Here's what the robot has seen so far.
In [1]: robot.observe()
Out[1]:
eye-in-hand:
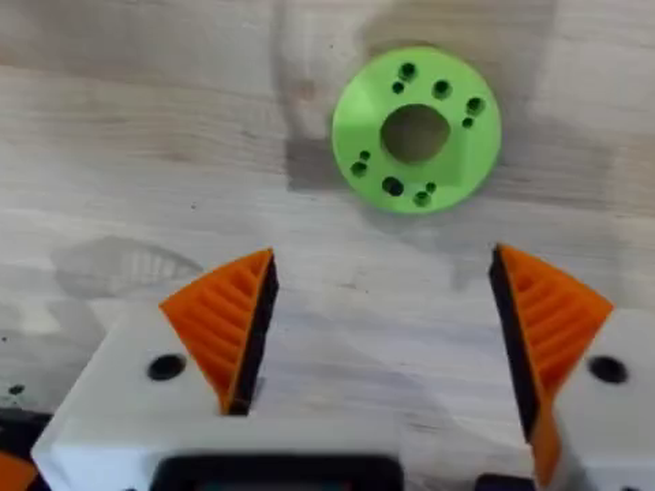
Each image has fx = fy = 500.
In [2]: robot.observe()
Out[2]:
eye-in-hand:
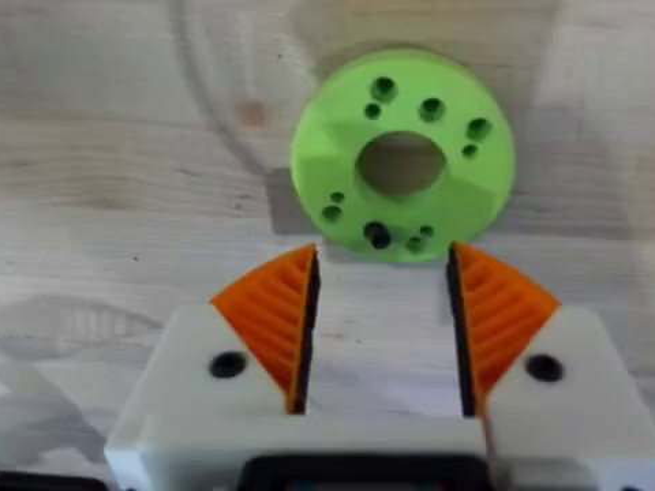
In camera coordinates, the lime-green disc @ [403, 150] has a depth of 21.1 centimetres.
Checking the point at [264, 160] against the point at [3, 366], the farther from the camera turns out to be the point at [3, 366].
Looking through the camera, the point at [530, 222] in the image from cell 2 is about 22.4 centimetres away.
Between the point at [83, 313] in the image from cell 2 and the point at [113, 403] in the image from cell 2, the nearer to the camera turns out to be the point at [83, 313] in the image from cell 2.
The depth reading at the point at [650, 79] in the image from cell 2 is 18.2 centimetres.
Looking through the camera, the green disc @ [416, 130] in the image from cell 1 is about 27.6 centimetres away.
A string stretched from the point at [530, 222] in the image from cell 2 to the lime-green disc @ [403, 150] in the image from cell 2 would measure 7.0 centimetres.
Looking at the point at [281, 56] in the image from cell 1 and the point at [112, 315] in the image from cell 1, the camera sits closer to the point at [281, 56] in the image from cell 1.
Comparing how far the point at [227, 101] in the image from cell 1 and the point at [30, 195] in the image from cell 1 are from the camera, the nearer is the point at [227, 101] in the image from cell 1.
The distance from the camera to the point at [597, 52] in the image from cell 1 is 24.3 centimetres.
